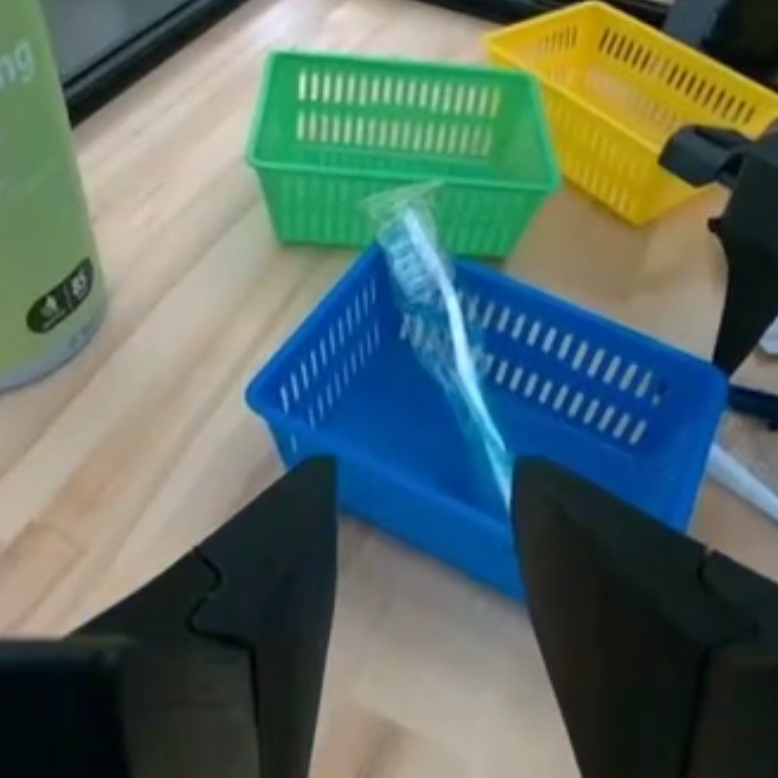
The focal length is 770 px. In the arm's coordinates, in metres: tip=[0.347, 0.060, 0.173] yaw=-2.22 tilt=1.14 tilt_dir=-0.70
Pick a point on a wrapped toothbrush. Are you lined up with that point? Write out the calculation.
Wrapped toothbrush: pixel (439, 335)
Spot straight below the gripper: below the image
Offset right in the image ≈ 0.033 m
Offset up in the image ≈ 0.162 m
Image right, in the arm's axes = (cos(yaw), sin(yaw)) = (cos(-2.22), sin(-2.22)) = (-0.605, -0.797)
Image up, in the arm's axes = (-sin(yaw), cos(yaw)) = (0.797, -0.605)
Move = offset right × image right + offset up × image up = 0.033 × (-0.605, -0.797) + 0.162 × (0.797, -0.605) = (0.109, -0.124) m
Target = tip + move = (0.347, 0.060) + (0.109, -0.124) = (0.456, -0.064) m
Distance to move = √(0.109² + (-0.124)²) = 0.165 m
Lined up (within 0.02 m)? 0.165 ≥ 0.02, so no
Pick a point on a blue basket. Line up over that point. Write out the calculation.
Blue basket: pixel (591, 392)
Spot straight below the gripper: below the image
Offset right in the image ≈ 0.102 m
Offset up in the image ≈ 0.159 m
Image right, in the arm's axes = (cos(yaw), sin(yaw)) = (cos(-2.22), sin(-2.22)) = (-0.605, -0.797)
Image up, in the arm's axes = (-sin(yaw), cos(yaw)) = (0.797, -0.605)
Move = offset right × image right + offset up × image up = 0.102 × (-0.605, -0.797) + 0.159 × (0.797, -0.605) = (0.065, -0.177) m
Target = tip + move = (0.347, 0.060) + (0.065, -0.177) = (0.412, -0.117) m
Distance to move = √(0.065² + (-0.177)²) = 0.189 m
Lined up before moving (within 0.02 m)? 0.189 ≥ 0.02, so no
